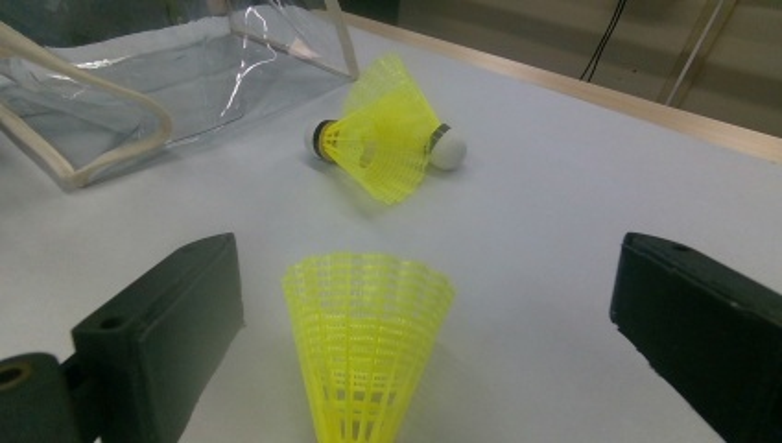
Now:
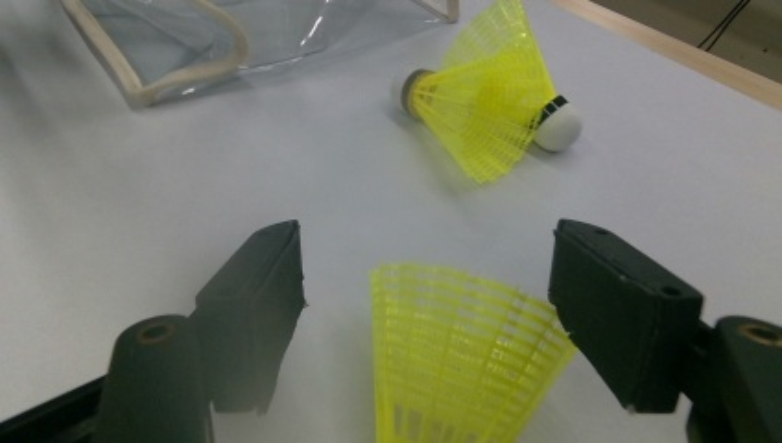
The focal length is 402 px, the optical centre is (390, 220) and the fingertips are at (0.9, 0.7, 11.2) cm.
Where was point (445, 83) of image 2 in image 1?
[345, 128]
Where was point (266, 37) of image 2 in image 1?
[188, 114]
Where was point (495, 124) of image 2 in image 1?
[395, 155]
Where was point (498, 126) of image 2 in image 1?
[399, 156]
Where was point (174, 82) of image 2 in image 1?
[105, 162]
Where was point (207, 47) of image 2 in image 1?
[134, 129]
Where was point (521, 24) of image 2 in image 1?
[401, 74]
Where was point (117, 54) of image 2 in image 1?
[46, 146]
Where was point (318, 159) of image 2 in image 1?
[246, 207]
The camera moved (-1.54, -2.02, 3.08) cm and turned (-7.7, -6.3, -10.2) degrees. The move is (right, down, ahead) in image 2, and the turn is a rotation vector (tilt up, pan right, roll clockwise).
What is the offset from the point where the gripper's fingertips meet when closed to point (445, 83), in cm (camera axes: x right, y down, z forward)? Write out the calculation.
Same point in image 1: (345, 128)
Lens distortion: small
Corrected for the turn = (345, 128) rotated by (7.7, 6.3, 10.2) degrees = (411, 67)
Shift in x = 411 - 445 = -34 px
Pixels from centre = 411 - 390 = 21 px
Depth = (focal length · move right - pixels from centre · move ahead) / shift = (402 · (-1.54) - 21 · 3.08) / (-34) = (-619.08 - 64.68) / (-34) = -683.76 / (-34) = 20.1 cm
Right of the camera = (x - centre x) · depth / focal length = (445 - 390) · 20.1 / 402 = 2.8 cm
Down from the camera = (y - centre y) · depth / focal length = (83 - 220) · 20.1 / 402 = -6.9 cm
Offset = (right, down, depth) - fingertips = (2.8, -6.9, 20.1) - (0.9, 0.7, 11.2) = (1.9, -7.6, 8.9) cm
Would closing now pinch that exact spot? no
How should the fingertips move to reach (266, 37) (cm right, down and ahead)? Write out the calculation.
Same point in image 1: (188, 114)
Lens distortion: small
Corrected for the turn = (188, 114) rotated by (7.7, 6.3, 10.2) degrees = (258, 29)
Shift in x = 258 - 266 = -8 px, too small to triangulate
Depth by eye ≈ 28.4 cm
Right of the camera = (x - centre x) · depth / focal length = (266 - 390) · 28.4 / 402 = -8.8 cm
Down from the camera = (y - centre y) · depth / focal length = (37 - 220) · 28.4 / 402 = -12.9 cm
Offset = (right, down, depth) - fingertips = (-8.8, -12.9, 28.4) - (0.9, 0.7, 11.2) = (-9.7, -13.6, 17.2) cm
Would closing now pinch that exact spot? no
